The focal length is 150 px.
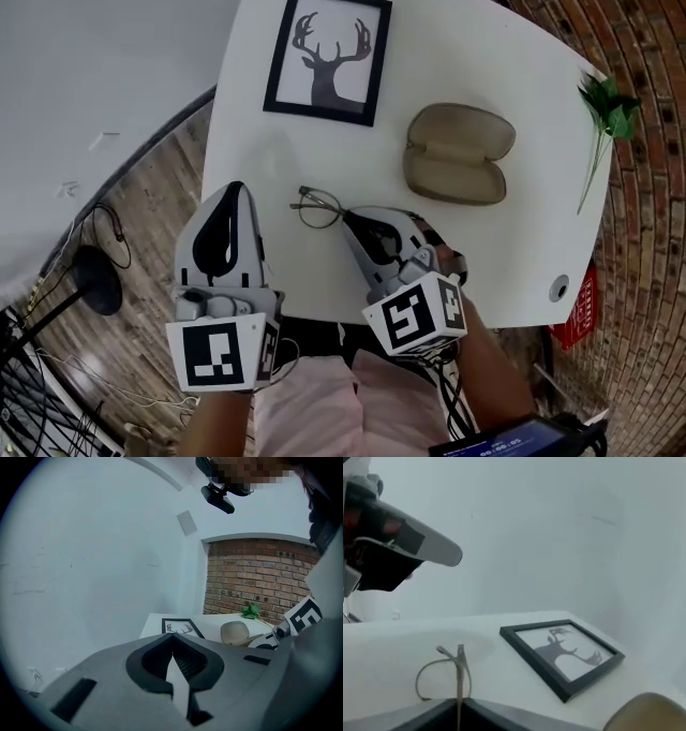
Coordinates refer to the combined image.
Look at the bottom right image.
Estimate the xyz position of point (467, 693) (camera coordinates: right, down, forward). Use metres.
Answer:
(-0.042, 0.102, 0.132)

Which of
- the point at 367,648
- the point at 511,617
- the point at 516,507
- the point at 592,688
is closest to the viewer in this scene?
the point at 367,648

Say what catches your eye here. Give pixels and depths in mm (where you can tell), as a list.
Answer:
- lens (437, 675): 140 mm
- temple (459, 714)

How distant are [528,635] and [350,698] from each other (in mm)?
269

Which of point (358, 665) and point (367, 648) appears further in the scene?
point (367, 648)

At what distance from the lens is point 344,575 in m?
0.079

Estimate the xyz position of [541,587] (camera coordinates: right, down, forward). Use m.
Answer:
(0.101, -0.023, 0.596)

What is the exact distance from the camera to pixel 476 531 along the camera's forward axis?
610mm

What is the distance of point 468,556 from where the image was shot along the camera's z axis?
2.091 ft

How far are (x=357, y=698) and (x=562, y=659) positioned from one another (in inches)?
10.53

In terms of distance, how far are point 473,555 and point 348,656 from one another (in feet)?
1.897

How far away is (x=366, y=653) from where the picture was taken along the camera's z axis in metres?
0.125

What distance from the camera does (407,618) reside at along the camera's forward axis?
0.820 metres

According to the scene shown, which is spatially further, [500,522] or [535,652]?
[500,522]

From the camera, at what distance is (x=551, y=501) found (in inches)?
20.77

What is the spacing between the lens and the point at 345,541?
0.077 m

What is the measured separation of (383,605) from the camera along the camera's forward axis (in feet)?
2.864

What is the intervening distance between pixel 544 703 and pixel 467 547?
2.039ft
